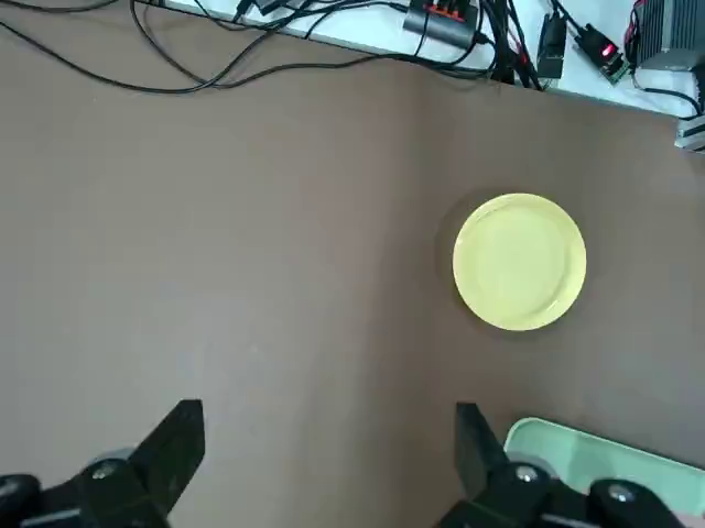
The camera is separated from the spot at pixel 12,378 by 555 millimetres.
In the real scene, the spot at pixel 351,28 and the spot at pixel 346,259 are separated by 318 millimetres, point to point.
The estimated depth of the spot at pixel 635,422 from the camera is 602 millimetres.
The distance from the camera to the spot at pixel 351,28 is 583 millimetres.
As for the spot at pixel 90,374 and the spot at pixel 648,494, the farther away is the spot at pixel 90,374.
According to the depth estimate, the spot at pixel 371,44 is 584 millimetres from the camera.
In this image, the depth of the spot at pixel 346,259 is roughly 581 millimetres.
